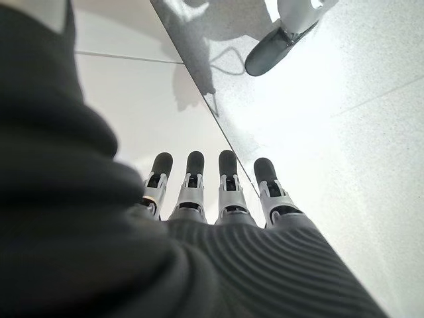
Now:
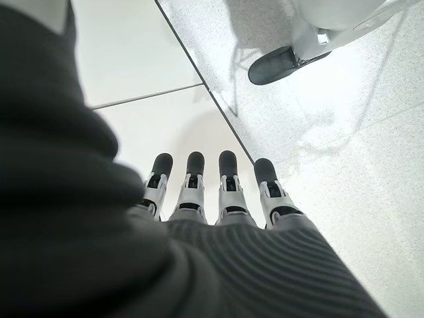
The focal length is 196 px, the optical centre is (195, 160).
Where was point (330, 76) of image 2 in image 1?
[306, 64]
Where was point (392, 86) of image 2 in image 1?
[361, 76]
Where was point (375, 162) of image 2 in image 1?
[344, 149]
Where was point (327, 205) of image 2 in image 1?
[300, 191]
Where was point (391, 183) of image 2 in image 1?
[358, 169]
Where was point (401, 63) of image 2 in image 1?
[370, 54]
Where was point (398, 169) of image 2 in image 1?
[365, 155]
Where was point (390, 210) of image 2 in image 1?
[357, 195]
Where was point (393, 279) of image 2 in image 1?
[359, 263]
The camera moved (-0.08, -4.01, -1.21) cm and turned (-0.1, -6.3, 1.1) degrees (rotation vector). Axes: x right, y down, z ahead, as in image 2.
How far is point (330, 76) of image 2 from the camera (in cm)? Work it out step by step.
Match in image 1: (306, 64)
Lens distortion: small
Corrected for the turn = (306, 64) rotated by (0.1, 6.3, -1.1) degrees = (335, 54)
Parallax in y = 54 - 76 = -22 px
Pixels from centre = 54 - 160 = -106 px
Depth = (focal length × move down - pixels from centre × move ahead) / parallax = (196 × (-4.01) - (-106) × (-1.21)) / (-22) = (-785.96 - 128.26) / (-22) = -914.22 / (-22) = 41.6 cm
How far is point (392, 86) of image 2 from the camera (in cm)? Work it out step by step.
Match in image 1: (361, 76)
Lens distortion: small
Corrected for the turn = (361, 76) rotated by (0.1, 6.3, -1.1) degrees = (400, 63)
Parallax in y = 63 - 86 = -23 px
Pixels from centre = 63 - 160 = -97 px
Depth = (focal length × move down - pixels from centre × move ahead) / parallax = (196 × (-4.01) - (-97) × (-1.21)) / (-23) = (-785.96 - 117.37) / (-23) = -903.33 / (-23) = 39.3 cm
